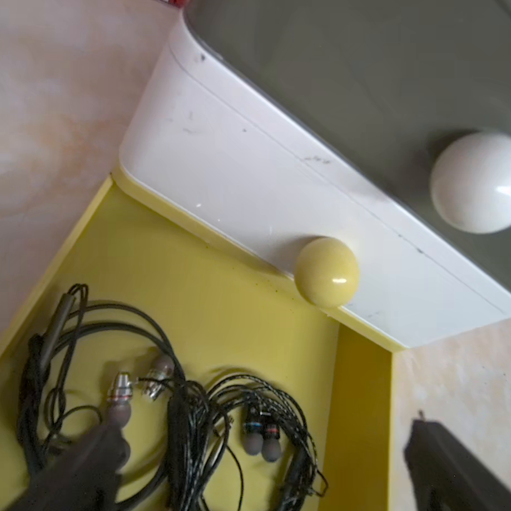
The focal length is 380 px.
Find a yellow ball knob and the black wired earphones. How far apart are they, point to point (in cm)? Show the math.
Yellow ball knob: pixel (327, 271), depth ≈ 15.5 cm
Black wired earphones: pixel (216, 450), depth ≈ 19.9 cm
Gap in the image plane ≈ 10.7 cm
Depth gap = 19.9 - 15.5 = 4.4 cm
Straight-line distance = √(gap in the image plane² + depth gap²) = √(10.7² + 4.4²) = 11.6 cm
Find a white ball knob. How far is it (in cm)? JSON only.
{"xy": [484, 183], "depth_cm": 10.8}
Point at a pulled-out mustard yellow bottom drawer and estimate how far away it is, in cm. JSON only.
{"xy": [360, 421], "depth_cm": 23.1}
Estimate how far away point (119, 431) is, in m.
0.17
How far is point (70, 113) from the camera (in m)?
0.25
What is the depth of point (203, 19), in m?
0.11
